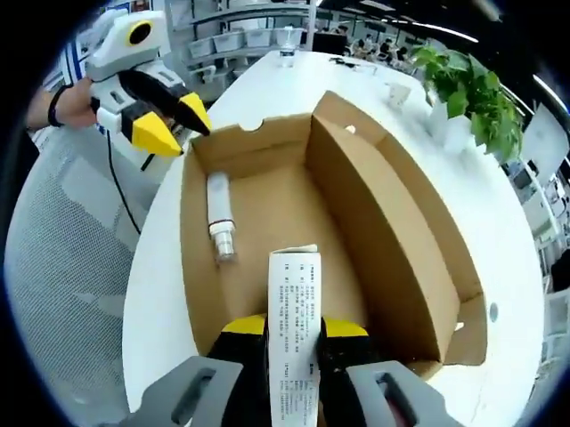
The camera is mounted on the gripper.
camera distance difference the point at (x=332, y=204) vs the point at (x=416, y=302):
11.1 cm.
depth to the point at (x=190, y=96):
12.3 cm.
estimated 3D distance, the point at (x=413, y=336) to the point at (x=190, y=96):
28.6 cm.
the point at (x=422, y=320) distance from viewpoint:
10.5 cm.
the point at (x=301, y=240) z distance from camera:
21.6 cm.
